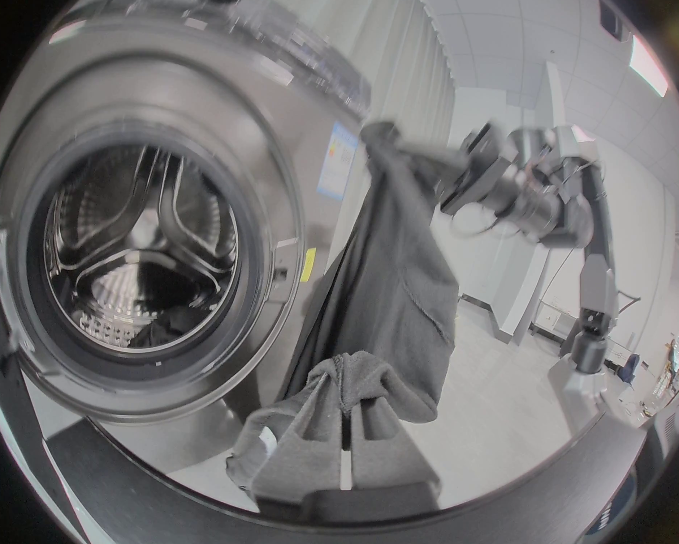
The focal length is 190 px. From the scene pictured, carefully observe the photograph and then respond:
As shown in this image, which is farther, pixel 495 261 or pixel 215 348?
pixel 495 261

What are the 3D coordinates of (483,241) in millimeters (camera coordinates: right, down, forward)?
(1798, -380, 1962)

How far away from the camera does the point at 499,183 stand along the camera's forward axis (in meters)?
0.130

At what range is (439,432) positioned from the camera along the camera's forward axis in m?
0.490

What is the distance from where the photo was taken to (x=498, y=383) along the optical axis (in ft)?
2.445

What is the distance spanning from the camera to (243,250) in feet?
0.804

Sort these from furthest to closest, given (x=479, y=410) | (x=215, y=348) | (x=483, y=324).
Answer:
(x=483, y=324) > (x=479, y=410) > (x=215, y=348)

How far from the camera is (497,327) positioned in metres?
1.360

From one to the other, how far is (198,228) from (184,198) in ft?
0.267

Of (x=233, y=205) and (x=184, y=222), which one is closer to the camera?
(x=233, y=205)

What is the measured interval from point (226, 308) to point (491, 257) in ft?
8.786

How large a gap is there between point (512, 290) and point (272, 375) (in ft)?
6.680

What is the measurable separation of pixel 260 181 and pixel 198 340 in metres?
0.275

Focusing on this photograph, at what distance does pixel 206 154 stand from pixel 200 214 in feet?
1.083

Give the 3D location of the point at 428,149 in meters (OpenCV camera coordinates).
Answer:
(0.079, -0.109, 0.139)

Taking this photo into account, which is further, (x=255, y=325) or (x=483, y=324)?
(x=483, y=324)

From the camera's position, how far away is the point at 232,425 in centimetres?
30.4

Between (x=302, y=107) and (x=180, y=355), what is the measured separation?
0.411m

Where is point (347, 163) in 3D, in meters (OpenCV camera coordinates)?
(0.013, -0.184, 0.290)

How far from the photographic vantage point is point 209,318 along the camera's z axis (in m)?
0.286

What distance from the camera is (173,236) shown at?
1.122 feet

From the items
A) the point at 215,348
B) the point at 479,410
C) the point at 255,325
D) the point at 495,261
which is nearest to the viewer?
the point at 215,348

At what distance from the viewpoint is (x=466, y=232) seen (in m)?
2.032
